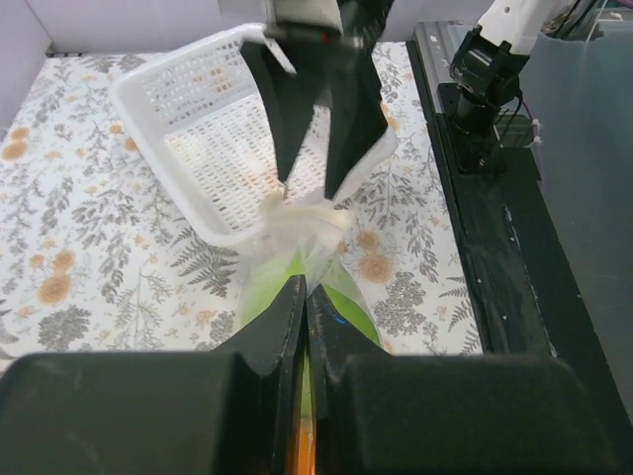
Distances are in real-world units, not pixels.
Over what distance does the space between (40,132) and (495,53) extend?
70.8 centimetres

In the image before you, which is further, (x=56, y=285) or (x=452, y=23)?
(x=452, y=23)

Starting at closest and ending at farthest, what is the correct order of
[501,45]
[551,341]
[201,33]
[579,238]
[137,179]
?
1. [551,341]
2. [501,45]
3. [579,238]
4. [137,179]
5. [201,33]

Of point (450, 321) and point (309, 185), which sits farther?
point (309, 185)

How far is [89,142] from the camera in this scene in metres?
0.629

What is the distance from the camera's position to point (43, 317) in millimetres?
473

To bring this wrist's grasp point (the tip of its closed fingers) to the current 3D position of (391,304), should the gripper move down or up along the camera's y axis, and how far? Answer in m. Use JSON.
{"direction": "down", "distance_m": 0.057}

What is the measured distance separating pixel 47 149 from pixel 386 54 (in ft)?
2.003

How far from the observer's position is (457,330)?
446 millimetres

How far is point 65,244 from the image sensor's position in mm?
526

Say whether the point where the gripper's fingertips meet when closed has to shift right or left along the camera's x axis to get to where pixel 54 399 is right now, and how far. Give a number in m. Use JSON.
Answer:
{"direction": "left", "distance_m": 0.019}

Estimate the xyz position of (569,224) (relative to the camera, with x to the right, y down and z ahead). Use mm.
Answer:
(349, -23, 515)

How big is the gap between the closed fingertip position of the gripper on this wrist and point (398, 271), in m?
0.357

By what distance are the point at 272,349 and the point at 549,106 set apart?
2.388ft

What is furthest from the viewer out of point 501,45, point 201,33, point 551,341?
point 201,33

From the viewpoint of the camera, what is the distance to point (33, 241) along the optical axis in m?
0.531

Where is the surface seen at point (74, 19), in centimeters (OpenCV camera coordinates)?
(-45.6, -43.2, 74.6)

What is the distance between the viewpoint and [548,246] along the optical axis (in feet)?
1.633

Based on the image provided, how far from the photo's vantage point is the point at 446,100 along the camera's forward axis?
24.88 inches

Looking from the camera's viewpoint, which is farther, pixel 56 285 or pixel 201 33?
pixel 201 33

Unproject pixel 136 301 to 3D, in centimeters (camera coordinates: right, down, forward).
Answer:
(-21.3, 7.4, 47.9)

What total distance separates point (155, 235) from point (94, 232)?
8.9cm

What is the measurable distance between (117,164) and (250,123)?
8.61 inches

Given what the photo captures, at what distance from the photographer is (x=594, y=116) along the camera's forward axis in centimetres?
61.9

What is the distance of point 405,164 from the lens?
1.898ft

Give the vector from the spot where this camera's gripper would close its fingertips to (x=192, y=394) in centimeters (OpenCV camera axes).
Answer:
(-0.8, -0.6, -11.8)

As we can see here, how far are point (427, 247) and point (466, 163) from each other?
157 mm
